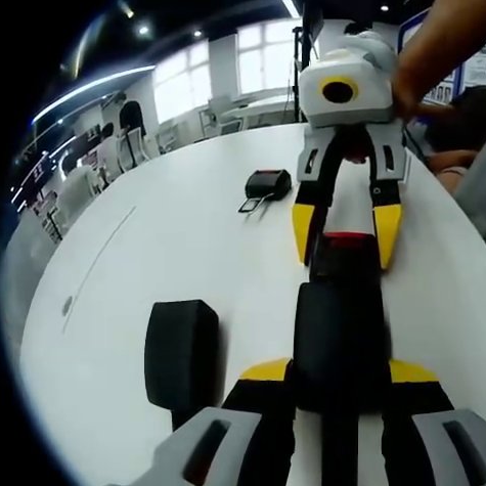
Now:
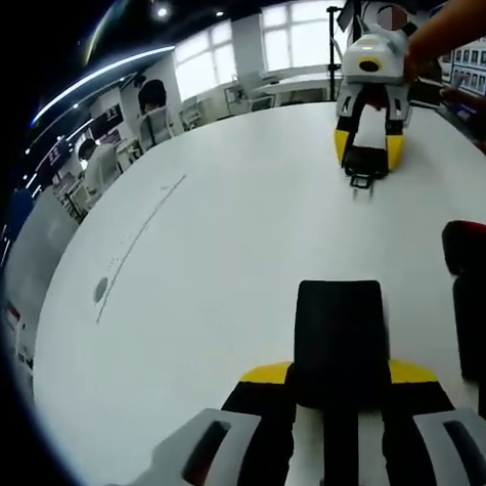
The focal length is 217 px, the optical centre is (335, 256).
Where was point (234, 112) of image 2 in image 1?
[208, 135]
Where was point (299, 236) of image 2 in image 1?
[198, 250]
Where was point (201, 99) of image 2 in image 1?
[176, 122]
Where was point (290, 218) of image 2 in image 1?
[197, 235]
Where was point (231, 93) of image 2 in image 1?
[206, 116]
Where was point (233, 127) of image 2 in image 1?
[188, 153]
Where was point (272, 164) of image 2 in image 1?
[202, 187]
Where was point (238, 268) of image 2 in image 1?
[152, 278]
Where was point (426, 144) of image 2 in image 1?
hidden
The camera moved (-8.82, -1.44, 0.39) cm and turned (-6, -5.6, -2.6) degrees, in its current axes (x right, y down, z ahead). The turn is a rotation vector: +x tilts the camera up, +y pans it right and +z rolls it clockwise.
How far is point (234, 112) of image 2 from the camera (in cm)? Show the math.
Same point in image 1: (208, 135)
Lens distortion: too large to triangulate
Depth ≈ 258.4 cm
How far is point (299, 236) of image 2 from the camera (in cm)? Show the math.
Same point in image 1: (198, 250)
Lens distortion: too large to triangulate
Depth ≈ 20.0 cm
